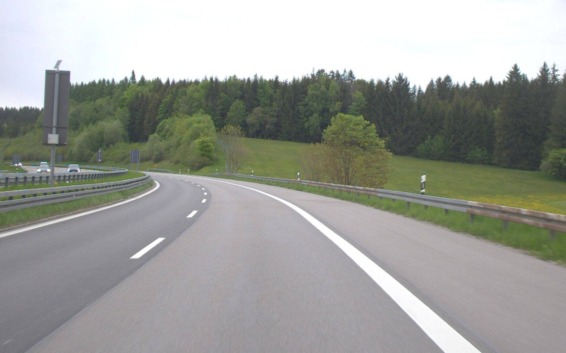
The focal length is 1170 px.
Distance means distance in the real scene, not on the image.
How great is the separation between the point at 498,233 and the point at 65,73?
2799cm

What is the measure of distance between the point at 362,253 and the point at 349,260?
1.39 meters

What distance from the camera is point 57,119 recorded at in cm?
4983

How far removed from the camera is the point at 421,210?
1514 inches

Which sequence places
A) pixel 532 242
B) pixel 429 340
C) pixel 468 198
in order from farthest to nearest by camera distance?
pixel 468 198 > pixel 532 242 > pixel 429 340

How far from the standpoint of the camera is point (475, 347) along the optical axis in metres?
9.98

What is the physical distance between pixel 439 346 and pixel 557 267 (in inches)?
341

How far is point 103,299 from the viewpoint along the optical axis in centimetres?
1374

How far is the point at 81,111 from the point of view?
49.7 m

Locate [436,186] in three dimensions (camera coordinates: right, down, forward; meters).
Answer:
(5.00, 0.33, 38.02)

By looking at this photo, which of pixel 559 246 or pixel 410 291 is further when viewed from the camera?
pixel 559 246

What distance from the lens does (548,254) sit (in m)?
20.2

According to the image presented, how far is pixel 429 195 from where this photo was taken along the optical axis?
38.5m

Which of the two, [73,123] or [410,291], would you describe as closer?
[410,291]

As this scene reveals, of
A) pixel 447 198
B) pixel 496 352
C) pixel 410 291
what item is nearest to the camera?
pixel 496 352

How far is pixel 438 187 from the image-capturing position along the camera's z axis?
38.0 meters

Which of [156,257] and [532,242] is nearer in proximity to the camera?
[156,257]

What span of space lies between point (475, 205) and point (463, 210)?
3.99 meters

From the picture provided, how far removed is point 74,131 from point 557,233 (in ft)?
103

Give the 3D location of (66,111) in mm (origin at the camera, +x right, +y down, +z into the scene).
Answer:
(-9207, -2731, 49726)

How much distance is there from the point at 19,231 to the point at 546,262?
14.0m

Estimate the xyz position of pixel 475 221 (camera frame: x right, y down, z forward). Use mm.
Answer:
(4892, 1141, 29709)

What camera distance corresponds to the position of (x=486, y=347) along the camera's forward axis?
996cm
